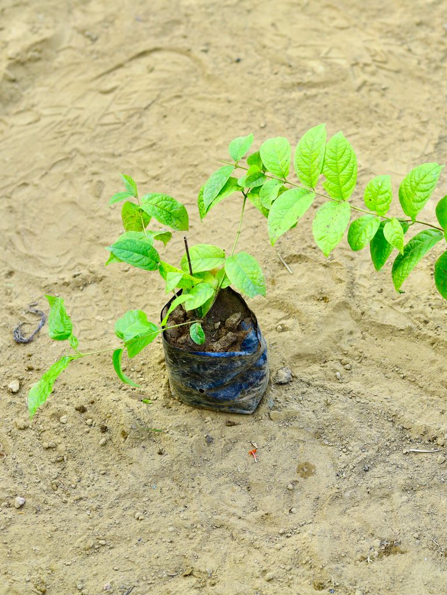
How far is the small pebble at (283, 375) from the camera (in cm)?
254.9
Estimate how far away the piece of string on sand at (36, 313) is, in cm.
277.1
